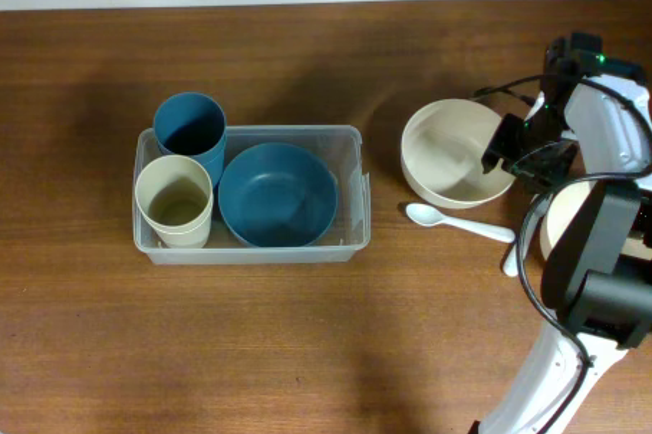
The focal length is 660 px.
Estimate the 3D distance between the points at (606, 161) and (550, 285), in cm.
12.1
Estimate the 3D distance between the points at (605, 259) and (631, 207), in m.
0.046
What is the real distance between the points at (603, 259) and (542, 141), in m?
0.289
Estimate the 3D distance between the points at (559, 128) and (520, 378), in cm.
29.3
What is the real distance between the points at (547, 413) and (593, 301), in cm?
14.1
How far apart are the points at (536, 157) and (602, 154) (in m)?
0.221
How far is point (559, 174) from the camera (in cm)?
83.9
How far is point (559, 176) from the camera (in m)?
0.838
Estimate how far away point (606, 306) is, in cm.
54.6
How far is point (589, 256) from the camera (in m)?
0.536
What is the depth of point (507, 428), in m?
0.651
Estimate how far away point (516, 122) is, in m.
0.865
